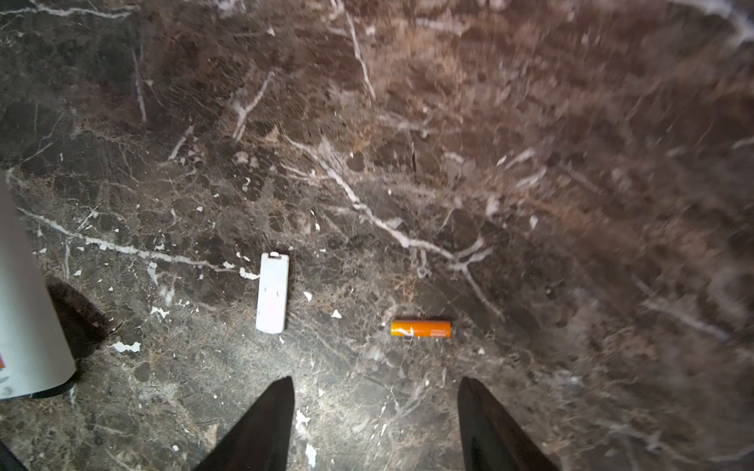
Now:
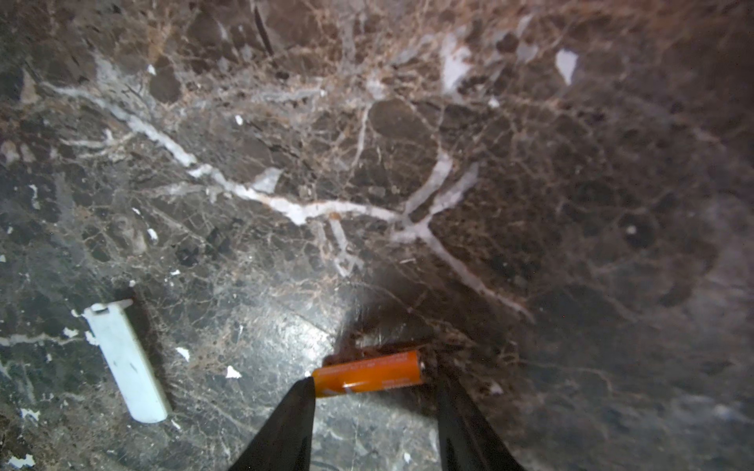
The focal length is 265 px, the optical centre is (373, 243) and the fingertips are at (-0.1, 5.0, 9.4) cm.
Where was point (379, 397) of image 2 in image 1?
[421, 344]
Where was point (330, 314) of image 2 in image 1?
[407, 295]
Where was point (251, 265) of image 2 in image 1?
[371, 258]
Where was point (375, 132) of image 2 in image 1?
[453, 219]
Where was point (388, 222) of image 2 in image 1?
[448, 258]
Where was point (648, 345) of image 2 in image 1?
[549, 343]
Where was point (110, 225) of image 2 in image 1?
[291, 214]
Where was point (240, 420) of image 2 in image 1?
[330, 344]
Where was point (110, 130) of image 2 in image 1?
[315, 170]
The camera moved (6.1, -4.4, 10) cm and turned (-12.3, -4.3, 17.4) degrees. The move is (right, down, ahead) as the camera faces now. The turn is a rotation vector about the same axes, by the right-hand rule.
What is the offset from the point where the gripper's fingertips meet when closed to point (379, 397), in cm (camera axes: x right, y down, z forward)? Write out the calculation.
Same point in image 1: (421, 344)
Lens distortion: small
With the camera's turn undone = (421, 344) rotated by (12.3, 4.3, -17.4) degrees = (458, 264)
Disparity in y = 264 - 397 = -133 px
Pixels from centre = 264 - 243 = 21 px
Depth = (focal length * move down - pixels from centre * move ahead) / disparity = (265 * (-4.4) - 21 * 10) / (-133) = (-1166 - 210) / (-133) = -1376 / (-133) = 10.3 cm
Right of the camera: about 0.2 cm
Down from the camera: about 5.5 cm
Offset = (right, down, depth) - fingertips = (0.2, 5.5, 10.3) - (-0.1, 5.0, 9.4) = (0.3, 0.5, 0.9) cm
Between the fingers? maybe
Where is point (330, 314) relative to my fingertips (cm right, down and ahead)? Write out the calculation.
Same point in image 1: (407, 295)
Lens distortion: small
With the camera's turn undone = (407, 295) rotated by (12.3, 4.3, -17.4) degrees = (432, 223)
Disparity in x = 432 - 330 = 102 px
Pixels from centre = 432 - 373 = 59 px
Depth = (focal length * move right - pixels from centre * move ahead) / disparity = (265 * 6.1 - 59 * 10) / 102 = (1616.5 - 590) / 102 = 1026.5 / 102 = 10.1 cm
Right of the camera: about -1.6 cm
Down from the camera: about 2.5 cm
Offset = (right, down, depth) - fingertips = (-1.6, 2.5, 10.1) - (-0.1, 5.0, 9.4) = (-1.5, -2.5, 0.7) cm
Between the fingers? no
